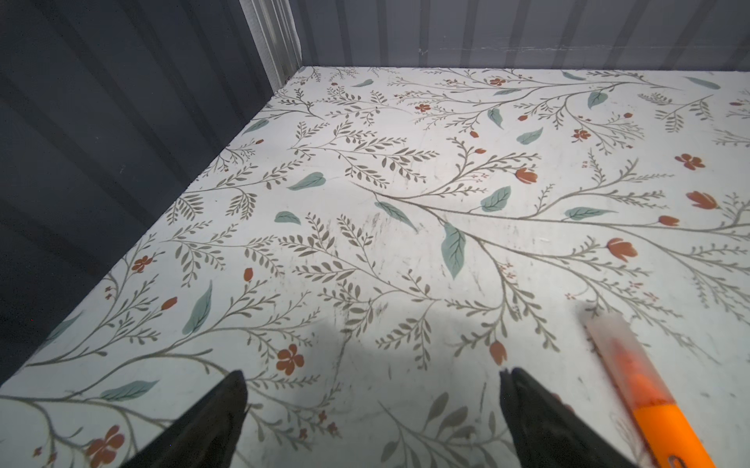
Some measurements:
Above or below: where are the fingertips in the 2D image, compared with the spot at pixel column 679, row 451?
above
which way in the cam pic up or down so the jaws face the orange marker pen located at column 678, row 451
down
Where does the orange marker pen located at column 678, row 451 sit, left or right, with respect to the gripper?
right
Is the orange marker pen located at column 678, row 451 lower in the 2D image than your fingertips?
yes
